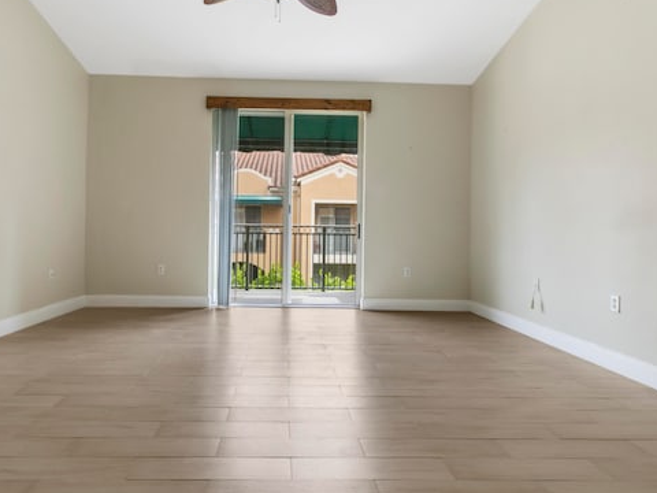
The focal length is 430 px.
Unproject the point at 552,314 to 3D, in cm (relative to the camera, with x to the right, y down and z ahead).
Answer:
(167, 50, 345)

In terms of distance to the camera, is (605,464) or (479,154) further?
(479,154)

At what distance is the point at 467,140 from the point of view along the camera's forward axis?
489cm

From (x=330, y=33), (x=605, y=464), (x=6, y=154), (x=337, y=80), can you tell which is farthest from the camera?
(x=337, y=80)

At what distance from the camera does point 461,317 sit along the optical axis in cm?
455

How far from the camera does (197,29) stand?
3.79 meters

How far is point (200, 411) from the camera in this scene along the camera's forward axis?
1.89 metres

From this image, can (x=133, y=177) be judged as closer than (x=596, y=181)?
No

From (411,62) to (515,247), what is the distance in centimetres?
208

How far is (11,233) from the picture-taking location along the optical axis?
3.18 meters

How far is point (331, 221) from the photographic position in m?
5.34

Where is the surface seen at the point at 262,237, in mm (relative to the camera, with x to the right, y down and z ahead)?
(-813, -111, 5202)

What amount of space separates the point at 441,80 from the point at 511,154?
1261 mm

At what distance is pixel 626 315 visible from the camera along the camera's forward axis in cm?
274

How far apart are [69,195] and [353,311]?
313 cm

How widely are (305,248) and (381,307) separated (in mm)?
1222

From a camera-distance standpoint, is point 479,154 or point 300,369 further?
point 479,154

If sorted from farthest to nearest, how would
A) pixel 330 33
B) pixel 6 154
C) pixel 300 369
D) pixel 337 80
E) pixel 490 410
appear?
pixel 337 80
pixel 330 33
pixel 6 154
pixel 300 369
pixel 490 410

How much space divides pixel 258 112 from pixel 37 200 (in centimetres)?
241

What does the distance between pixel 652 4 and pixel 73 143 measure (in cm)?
464

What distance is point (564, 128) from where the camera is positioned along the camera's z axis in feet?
10.9

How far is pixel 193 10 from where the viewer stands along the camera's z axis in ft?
11.7

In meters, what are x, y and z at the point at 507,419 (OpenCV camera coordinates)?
(0.75, 0.74, 1.96)
